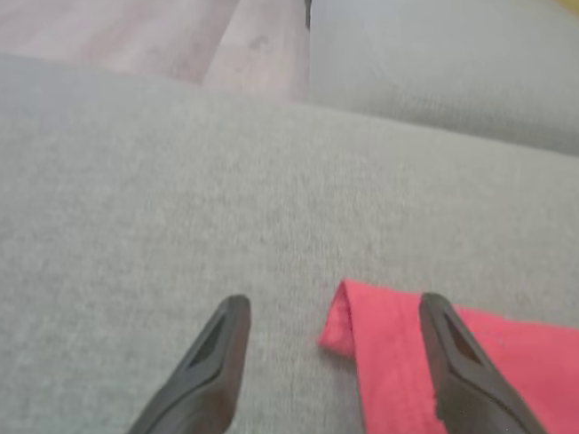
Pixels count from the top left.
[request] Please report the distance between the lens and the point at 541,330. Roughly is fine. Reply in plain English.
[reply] The camera depth at the point at 541,330 is 139 millimetres.
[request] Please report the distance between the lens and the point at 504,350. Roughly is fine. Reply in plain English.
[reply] The camera depth at the point at 504,350 is 132 millimetres.
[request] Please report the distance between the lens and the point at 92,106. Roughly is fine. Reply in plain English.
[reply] The camera depth at the point at 92,106 is 251 millimetres.
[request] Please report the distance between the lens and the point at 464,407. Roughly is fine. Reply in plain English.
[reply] The camera depth at the point at 464,407 is 74 millimetres.
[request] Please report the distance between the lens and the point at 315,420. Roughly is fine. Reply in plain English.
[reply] The camera depth at the point at 315,420 is 121 millimetres.
